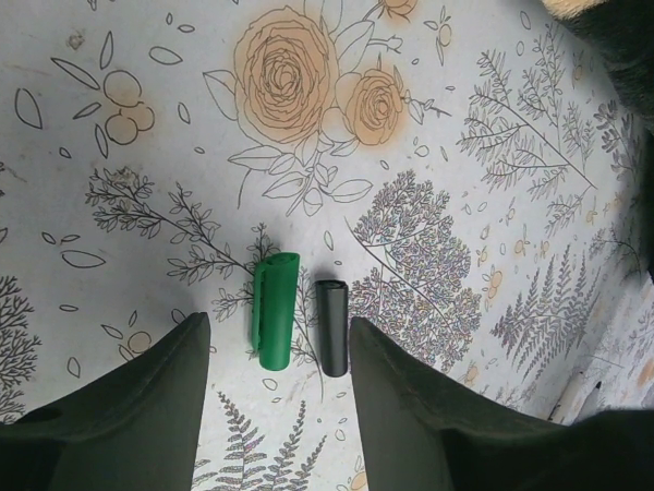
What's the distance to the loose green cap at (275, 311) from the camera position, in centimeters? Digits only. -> 15.8
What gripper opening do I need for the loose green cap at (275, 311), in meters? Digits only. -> 0.014
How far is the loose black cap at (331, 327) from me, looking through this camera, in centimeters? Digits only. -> 17.9
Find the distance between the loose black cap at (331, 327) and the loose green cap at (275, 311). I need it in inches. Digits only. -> 1.2
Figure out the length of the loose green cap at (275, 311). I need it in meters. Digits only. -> 0.041
